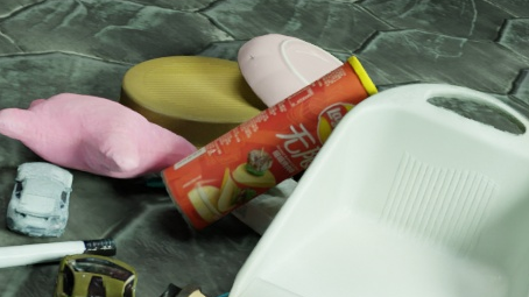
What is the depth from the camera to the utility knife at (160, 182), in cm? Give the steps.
Opposite edges: (136, 179), (298, 183)
True size across the line of sight ≈ 16.3 cm
Size in the image = √((298 - 136)² + (183 - 179)²) = 162 px
Focal length ≈ 1070 px
Depth = focal length · true size / size in the image = 1070 · 16.3 / 162 = 107.7 cm
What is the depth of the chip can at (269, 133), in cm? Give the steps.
Opposite edges: (176, 206), (375, 87)
True size across the line of sight ≈ 21.9 cm
Size in the image = √((375 - 176)² + (206 - 87)²) = 232 px
Depth = focal length · true size / size in the image = 1070 · 21.9 / 232 = 101.0 cm
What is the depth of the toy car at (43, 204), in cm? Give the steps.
Opposite edges: (39, 161), (39, 237)
True size across the line of sight ≈ 7.1 cm
Size in the image = 237 - 161 = 76 px
Depth = focal length · true size / size in the image = 1070 · 7.1 / 76 = 100.0 cm
